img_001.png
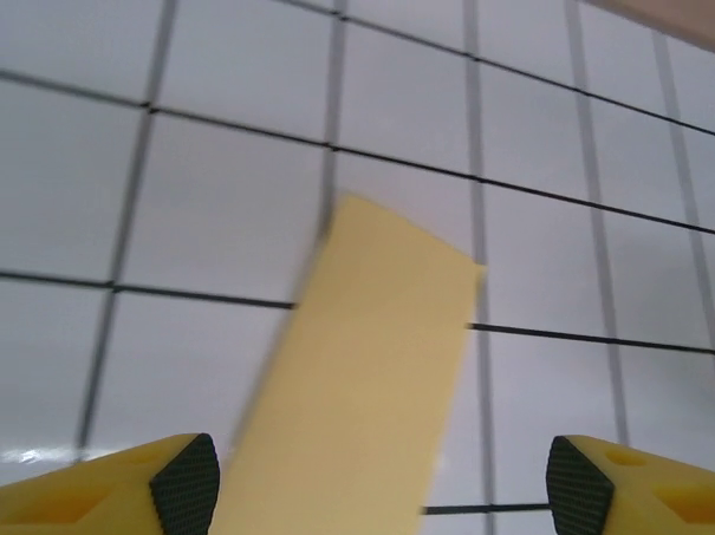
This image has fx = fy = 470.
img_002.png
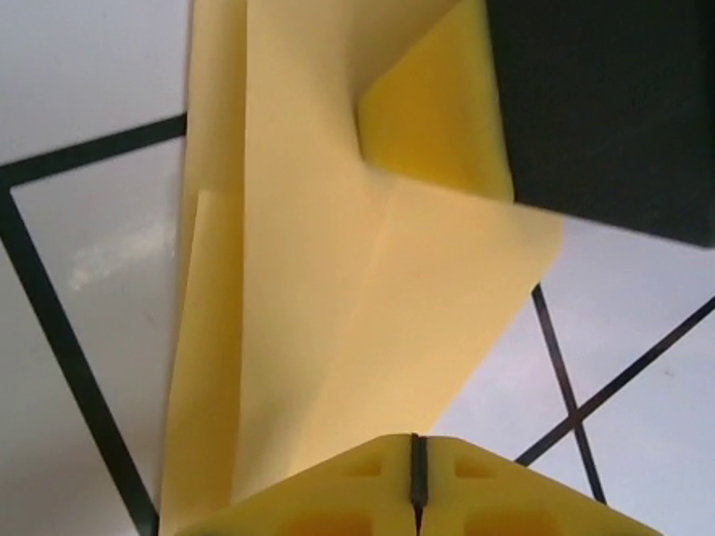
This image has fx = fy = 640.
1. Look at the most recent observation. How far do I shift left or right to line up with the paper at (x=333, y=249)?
Left by 1.7 centimetres.
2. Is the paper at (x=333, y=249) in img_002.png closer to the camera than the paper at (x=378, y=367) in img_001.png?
Yes.
